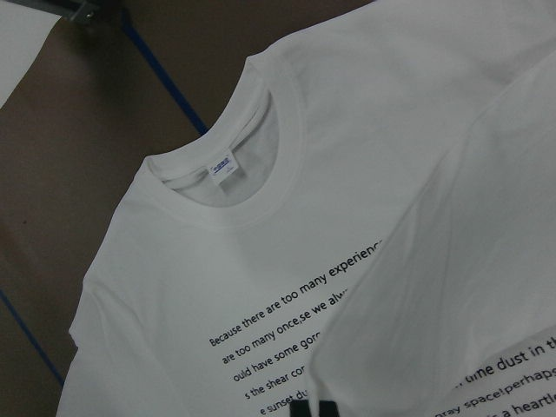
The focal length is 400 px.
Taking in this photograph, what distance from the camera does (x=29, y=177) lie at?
0.503 meters

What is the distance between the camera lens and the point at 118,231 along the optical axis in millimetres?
427

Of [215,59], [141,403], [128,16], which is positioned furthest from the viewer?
[141,403]

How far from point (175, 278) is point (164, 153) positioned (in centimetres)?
12.3

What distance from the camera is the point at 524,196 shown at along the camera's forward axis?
24.0 cm

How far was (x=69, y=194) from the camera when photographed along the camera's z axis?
47.7cm

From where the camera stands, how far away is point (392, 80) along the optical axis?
294 millimetres

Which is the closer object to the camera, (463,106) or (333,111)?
(463,106)

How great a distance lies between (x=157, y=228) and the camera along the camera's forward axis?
1.310 feet

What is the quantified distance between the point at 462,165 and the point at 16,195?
0.526 metres

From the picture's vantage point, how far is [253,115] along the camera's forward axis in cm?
34.0

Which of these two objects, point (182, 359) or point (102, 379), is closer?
point (182, 359)

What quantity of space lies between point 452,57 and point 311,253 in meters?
0.180

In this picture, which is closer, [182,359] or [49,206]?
[182,359]

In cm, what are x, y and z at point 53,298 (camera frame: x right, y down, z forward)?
(-29.2, 11.8, 51.9)

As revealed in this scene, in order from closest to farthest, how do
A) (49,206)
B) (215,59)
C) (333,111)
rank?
(333,111)
(215,59)
(49,206)

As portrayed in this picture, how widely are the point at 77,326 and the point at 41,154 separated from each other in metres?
0.214

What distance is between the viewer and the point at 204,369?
1.314ft

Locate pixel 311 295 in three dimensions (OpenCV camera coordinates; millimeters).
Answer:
(28, 75, 342)

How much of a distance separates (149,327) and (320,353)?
27.7 centimetres

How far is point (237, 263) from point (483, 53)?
9.97 inches

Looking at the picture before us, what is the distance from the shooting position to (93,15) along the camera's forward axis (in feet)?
1.346

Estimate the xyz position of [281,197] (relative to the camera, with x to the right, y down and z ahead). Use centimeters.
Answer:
(0.2, -0.8, 34.2)
